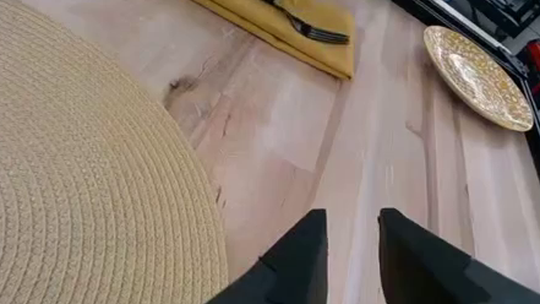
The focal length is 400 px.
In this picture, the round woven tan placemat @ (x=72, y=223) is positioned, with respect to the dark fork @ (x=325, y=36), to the left.
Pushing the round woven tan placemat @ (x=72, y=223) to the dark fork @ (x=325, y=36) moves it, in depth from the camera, farther
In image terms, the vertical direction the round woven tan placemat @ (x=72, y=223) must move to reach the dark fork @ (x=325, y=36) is up.
